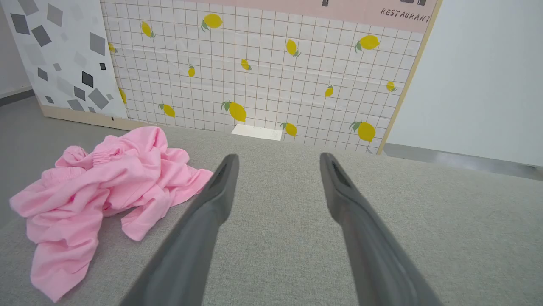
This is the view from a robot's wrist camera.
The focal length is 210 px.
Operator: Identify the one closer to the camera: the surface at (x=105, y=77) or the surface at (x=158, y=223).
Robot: the surface at (x=158, y=223)
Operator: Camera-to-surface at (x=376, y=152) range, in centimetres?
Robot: 95.3 cm
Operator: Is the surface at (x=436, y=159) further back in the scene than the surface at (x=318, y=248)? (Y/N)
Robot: Y
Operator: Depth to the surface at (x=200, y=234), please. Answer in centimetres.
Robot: 6.7 cm
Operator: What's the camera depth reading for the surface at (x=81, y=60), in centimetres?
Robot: 90.0 cm
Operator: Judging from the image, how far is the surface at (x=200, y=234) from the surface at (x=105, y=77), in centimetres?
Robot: 118.3 cm
